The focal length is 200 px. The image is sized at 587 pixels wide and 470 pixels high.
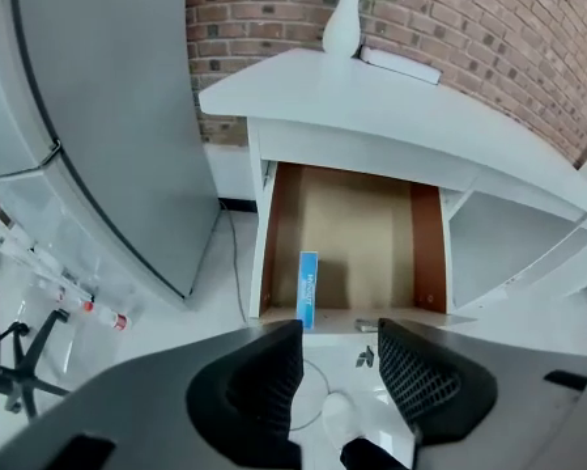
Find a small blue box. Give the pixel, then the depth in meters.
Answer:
(306, 287), 0.234 meters

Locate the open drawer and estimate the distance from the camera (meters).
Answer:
(354, 220), 0.390 meters

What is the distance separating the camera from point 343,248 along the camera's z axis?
0.382 metres

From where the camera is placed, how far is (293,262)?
383 millimetres

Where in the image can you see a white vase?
(344, 20)

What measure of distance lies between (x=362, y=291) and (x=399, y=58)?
62.5 centimetres

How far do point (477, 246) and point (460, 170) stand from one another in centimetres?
82.9

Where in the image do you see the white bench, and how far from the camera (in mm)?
(368, 102), 184 mm

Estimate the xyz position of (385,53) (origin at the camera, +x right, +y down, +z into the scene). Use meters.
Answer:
(0.221, -0.505, 0.384)

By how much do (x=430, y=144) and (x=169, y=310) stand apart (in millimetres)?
1070

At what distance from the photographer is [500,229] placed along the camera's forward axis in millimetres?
552

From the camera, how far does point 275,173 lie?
30.1cm

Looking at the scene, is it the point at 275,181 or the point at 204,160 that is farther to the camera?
the point at 204,160

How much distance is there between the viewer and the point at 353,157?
206 mm

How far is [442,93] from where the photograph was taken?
357mm

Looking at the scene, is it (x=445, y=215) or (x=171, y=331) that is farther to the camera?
(x=171, y=331)

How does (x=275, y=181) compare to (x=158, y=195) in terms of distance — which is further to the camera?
(x=158, y=195)

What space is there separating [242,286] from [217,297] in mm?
123

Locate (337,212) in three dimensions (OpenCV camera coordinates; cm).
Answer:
(9.0, -4.6, 39.6)

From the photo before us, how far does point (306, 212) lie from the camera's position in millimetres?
401

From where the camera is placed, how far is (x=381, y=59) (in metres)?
0.398
